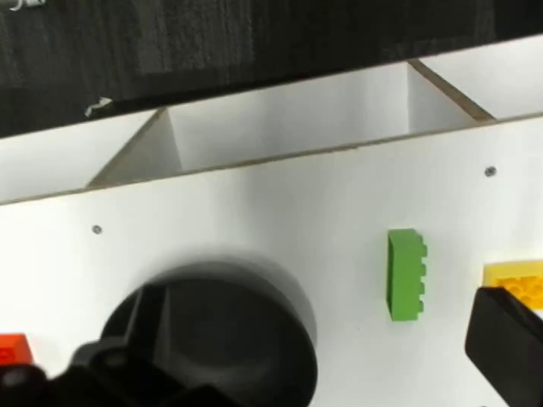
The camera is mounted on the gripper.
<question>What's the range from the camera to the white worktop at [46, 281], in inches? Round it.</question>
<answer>19 inches</answer>
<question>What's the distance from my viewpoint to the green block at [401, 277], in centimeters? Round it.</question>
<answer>41 centimeters</answer>
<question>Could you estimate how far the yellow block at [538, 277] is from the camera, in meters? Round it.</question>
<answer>0.41 meters</answer>
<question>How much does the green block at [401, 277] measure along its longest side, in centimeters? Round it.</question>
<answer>7 centimeters</answer>
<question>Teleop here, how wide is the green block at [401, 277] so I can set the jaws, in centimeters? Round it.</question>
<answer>3 centimeters</answer>
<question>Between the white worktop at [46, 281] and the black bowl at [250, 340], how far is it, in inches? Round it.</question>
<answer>7 inches</answer>
